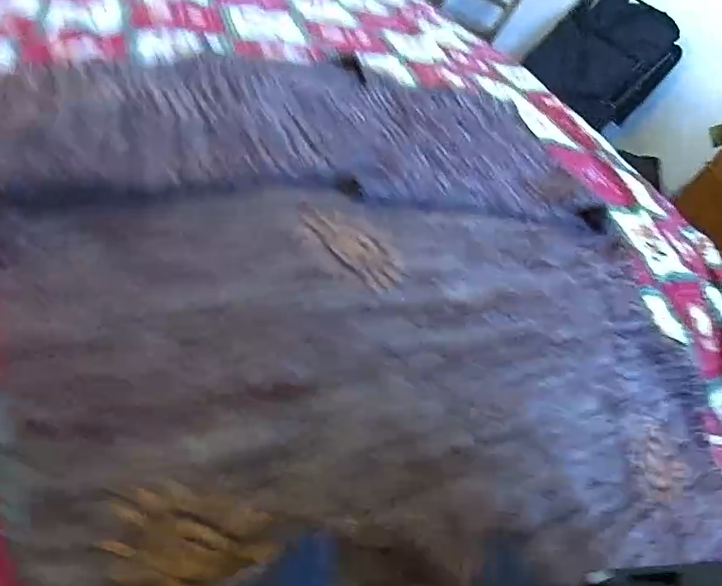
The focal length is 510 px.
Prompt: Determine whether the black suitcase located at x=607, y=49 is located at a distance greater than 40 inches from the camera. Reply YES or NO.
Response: YES

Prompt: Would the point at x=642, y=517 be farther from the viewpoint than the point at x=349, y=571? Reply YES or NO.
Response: YES

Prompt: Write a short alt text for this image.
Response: Dark cloth spread over a patterned bedcover

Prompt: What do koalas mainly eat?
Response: Koalas mainly eat eucalyptus leaves.

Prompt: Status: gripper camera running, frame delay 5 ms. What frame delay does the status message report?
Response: The reported frame delay is 5 ms.

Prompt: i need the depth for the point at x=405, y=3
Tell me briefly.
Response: Somewhere near 30.5 inches.

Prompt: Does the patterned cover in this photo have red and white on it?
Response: Yes, the cover has a red and white pattern.

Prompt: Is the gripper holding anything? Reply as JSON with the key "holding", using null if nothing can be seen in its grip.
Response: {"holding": null}

